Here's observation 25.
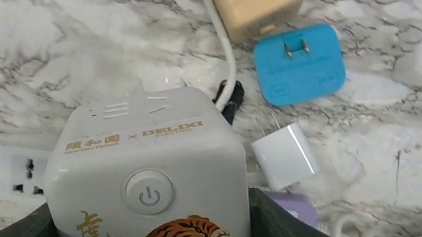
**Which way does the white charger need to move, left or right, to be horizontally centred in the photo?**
right

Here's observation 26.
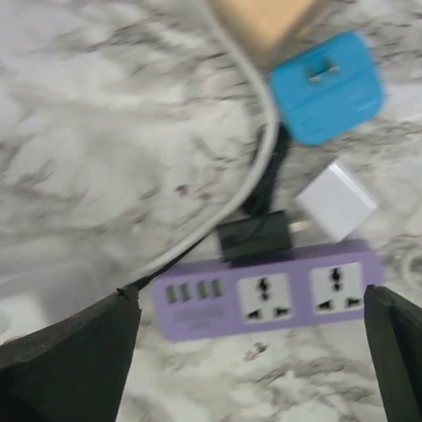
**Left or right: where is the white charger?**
right

